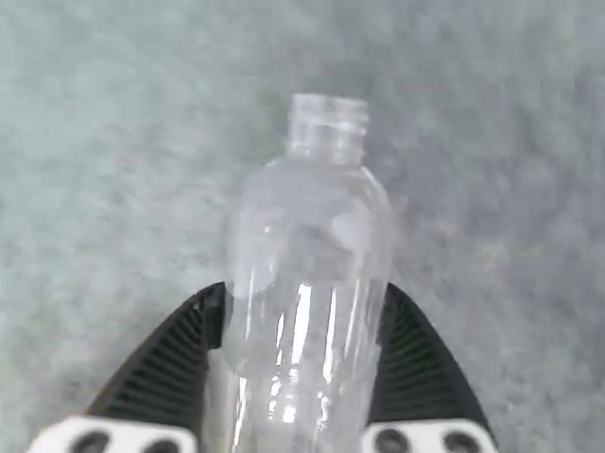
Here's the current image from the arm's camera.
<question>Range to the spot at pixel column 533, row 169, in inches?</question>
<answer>I'd estimate 5.6 in.</answer>
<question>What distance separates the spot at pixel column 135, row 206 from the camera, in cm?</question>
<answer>20.2 cm from the camera.</answer>
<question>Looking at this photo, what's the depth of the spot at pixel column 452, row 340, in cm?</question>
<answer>Roughly 15.8 cm.</answer>
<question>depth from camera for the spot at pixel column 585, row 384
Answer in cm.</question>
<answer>That's 14.6 cm.</answer>
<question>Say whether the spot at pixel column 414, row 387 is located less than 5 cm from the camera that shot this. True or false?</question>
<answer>False</answer>
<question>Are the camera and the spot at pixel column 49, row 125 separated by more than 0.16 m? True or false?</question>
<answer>True</answer>
